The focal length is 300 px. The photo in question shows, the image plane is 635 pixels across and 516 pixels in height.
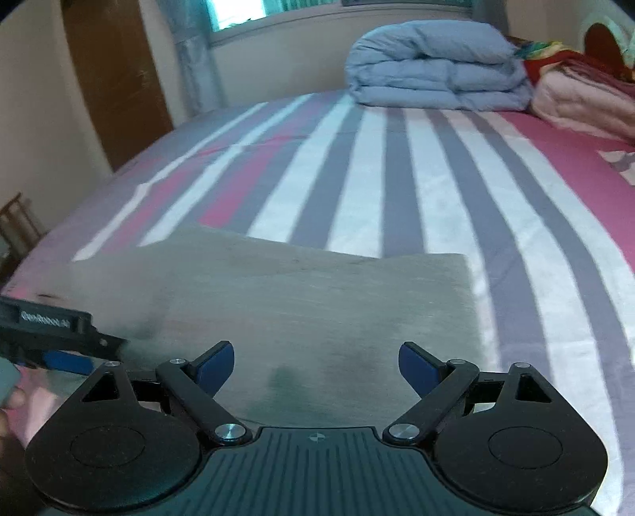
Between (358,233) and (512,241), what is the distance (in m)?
0.17

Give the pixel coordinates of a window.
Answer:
(237, 12)

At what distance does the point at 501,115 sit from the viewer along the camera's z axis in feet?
1.90

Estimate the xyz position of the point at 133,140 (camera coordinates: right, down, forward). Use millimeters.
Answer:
(-1418, -1018, 1735)

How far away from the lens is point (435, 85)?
635mm

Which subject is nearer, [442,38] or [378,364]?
[378,364]

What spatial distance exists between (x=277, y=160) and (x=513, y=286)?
430 millimetres

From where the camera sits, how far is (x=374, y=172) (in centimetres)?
40.1

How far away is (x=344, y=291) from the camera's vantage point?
248 mm

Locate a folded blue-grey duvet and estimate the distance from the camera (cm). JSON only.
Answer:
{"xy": [432, 67], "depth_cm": 60.6}

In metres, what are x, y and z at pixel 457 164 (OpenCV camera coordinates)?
(0.210, -0.167, 0.391)

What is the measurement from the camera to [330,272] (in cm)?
26.7

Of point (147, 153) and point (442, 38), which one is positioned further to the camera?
point (147, 153)

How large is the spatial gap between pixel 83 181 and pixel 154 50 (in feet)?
3.92

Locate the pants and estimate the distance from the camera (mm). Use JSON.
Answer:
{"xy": [301, 301], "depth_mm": 248}

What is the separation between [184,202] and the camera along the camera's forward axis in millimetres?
450

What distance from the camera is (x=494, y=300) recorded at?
214mm

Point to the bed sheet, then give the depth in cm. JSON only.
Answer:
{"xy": [397, 178], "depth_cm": 38.0}

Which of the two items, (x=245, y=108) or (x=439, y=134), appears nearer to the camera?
(x=439, y=134)

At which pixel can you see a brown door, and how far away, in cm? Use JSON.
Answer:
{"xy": [115, 75], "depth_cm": 133.5}

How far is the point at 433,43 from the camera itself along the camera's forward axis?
1.799 ft

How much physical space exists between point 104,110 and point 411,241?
249.2 cm
